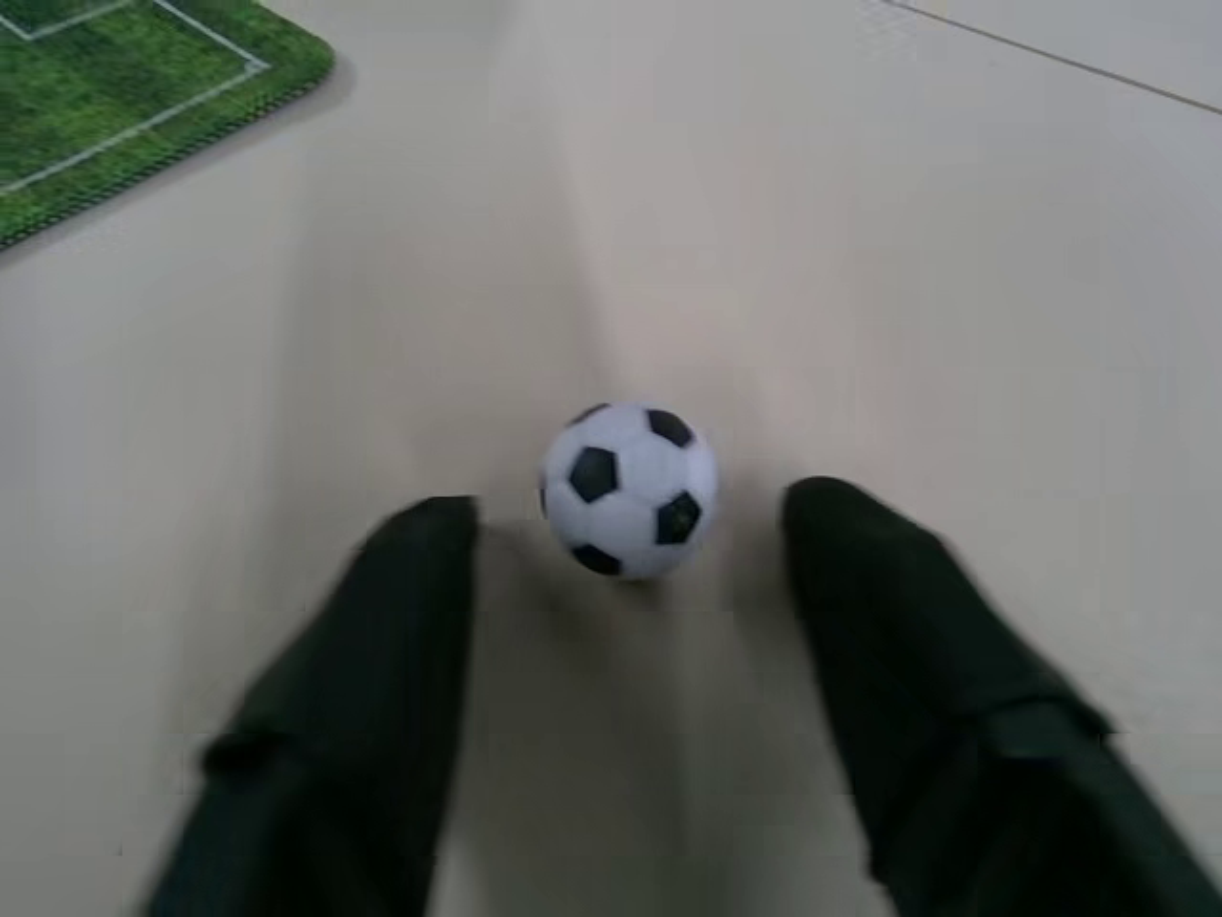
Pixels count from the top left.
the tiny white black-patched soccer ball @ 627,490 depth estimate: 8.7 cm.
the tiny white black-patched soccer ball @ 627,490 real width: 2.1 cm.
